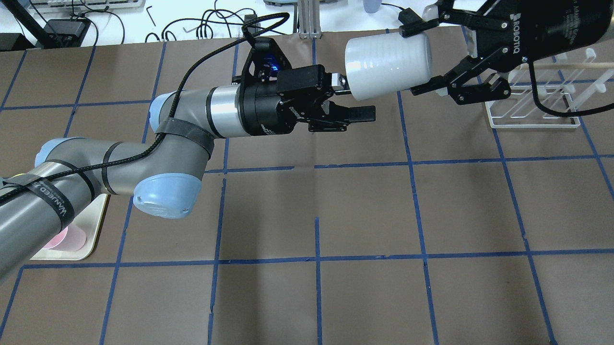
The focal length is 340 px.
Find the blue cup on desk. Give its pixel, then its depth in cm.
(371, 6), 119.0 cm
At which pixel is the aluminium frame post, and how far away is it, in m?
(309, 13), 0.979 m
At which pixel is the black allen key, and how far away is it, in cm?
(147, 9), 129.0 cm
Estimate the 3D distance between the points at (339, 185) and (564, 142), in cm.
59.6
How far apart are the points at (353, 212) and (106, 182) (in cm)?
54.8
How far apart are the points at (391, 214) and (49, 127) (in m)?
1.01
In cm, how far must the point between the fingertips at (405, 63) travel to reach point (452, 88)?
6.0
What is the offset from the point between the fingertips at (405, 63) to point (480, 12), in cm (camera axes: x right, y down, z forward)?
6.6, -4.1, -3.5
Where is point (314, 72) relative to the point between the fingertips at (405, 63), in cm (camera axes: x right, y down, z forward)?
-10.2, 0.8, 0.8
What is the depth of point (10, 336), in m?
0.75
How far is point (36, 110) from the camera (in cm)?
101.5
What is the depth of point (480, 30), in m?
0.34
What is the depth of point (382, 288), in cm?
75.0
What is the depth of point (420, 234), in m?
0.80
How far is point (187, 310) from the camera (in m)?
0.75
